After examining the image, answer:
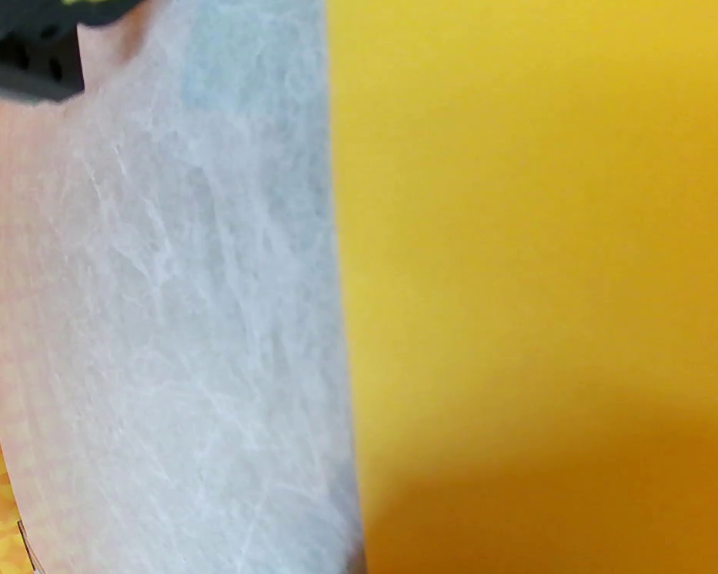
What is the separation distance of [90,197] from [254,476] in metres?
0.106

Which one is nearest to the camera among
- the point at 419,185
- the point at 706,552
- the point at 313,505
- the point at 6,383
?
the point at 706,552

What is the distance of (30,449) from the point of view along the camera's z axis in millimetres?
289

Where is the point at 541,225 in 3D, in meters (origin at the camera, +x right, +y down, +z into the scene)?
(0.022, -0.007, 0.058)

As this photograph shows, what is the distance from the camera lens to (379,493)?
79 mm

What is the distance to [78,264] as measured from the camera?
161mm

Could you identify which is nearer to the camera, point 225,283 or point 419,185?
point 419,185

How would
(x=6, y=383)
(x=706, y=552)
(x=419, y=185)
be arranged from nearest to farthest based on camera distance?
1. (x=706, y=552)
2. (x=419, y=185)
3. (x=6, y=383)

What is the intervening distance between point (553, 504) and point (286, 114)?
0.240 feet

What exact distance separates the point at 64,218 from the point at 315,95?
0.137 m

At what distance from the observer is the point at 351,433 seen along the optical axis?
82mm

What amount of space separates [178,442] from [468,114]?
0.106 m

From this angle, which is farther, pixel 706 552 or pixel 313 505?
pixel 313 505

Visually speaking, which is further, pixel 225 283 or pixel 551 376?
pixel 225 283

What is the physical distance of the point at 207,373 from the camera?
0.359 feet

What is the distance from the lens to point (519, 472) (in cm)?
6.2

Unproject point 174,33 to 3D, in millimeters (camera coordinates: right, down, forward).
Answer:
(-43, -63, 108)

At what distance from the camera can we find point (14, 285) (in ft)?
0.820

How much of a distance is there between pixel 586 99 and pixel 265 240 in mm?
60

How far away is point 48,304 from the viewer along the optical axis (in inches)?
7.71

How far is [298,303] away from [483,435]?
0.038 meters

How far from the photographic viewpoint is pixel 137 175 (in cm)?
12.4

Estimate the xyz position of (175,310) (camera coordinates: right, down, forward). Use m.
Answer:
(-0.043, 0.005, 0.116)
